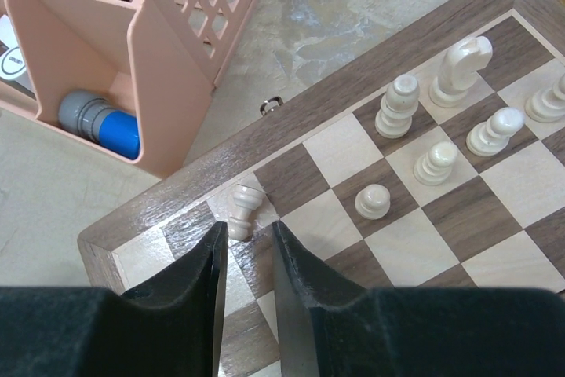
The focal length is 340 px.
From the hand's current position, the board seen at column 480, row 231 is to the right.
